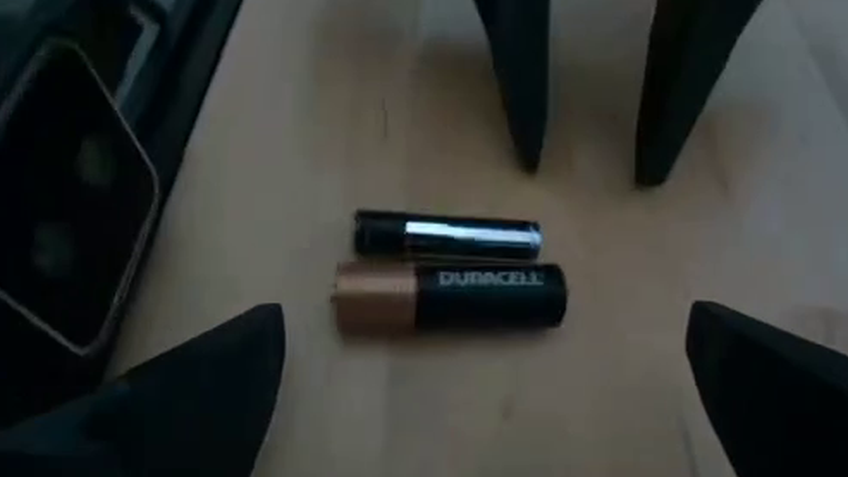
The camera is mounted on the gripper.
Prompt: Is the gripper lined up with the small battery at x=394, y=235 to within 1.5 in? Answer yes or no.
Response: Yes.

